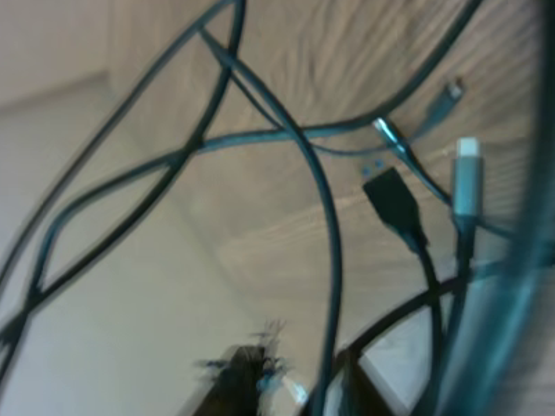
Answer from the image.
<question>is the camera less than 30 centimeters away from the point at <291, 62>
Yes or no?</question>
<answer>no</answer>
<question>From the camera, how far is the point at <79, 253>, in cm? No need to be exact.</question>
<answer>81</answer>
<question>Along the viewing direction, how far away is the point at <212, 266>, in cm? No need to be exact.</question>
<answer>91</answer>
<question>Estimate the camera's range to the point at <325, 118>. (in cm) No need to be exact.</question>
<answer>36</answer>
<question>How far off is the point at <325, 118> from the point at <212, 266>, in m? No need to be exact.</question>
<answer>0.60</answer>
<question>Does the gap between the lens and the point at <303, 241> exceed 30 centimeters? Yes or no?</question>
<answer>yes</answer>
